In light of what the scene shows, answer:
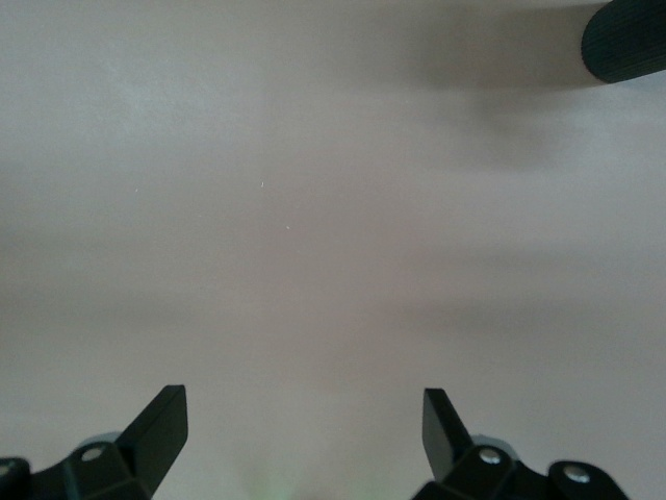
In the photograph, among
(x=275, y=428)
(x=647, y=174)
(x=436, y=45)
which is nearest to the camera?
(x=436, y=45)

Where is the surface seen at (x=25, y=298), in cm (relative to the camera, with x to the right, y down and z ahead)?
(-45.5, 6.9, 58.5)

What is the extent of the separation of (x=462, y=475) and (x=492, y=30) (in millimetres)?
549

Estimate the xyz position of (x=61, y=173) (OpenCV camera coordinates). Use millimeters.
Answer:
(-373, -107, 544)

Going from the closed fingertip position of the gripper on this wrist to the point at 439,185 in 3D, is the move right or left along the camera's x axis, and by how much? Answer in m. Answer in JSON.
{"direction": "right", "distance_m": 0.152}

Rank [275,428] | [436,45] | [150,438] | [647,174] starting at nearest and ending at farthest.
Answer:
[150,438], [436,45], [647,174], [275,428]

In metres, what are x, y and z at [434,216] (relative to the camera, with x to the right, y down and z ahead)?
(0.136, -0.049, 0.555)

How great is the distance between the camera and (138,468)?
0.12 m

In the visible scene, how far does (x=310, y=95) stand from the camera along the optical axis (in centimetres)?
52.1

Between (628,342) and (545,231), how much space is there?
21.9cm

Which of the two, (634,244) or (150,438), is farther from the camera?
(634,244)

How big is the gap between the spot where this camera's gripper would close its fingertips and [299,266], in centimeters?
41.2

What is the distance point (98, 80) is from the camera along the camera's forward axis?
20.38 inches

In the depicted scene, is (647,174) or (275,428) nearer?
(647,174)

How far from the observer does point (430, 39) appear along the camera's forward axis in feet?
1.66

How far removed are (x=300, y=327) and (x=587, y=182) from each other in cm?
44.7

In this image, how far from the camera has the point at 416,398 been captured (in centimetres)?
61.7

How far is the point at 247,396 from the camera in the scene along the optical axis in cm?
61.9

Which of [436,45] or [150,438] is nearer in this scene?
[150,438]

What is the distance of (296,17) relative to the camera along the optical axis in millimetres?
500

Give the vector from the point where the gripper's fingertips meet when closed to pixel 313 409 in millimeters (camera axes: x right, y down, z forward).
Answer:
(-23, 186, 459)

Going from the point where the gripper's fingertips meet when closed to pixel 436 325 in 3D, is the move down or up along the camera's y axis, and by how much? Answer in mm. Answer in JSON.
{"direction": "down", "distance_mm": 49}

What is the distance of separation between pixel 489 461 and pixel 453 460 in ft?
0.05

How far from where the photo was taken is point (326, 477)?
65.1 cm

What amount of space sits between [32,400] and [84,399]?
8.2 centimetres

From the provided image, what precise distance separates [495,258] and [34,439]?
76.7 cm

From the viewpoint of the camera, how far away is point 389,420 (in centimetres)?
62.6
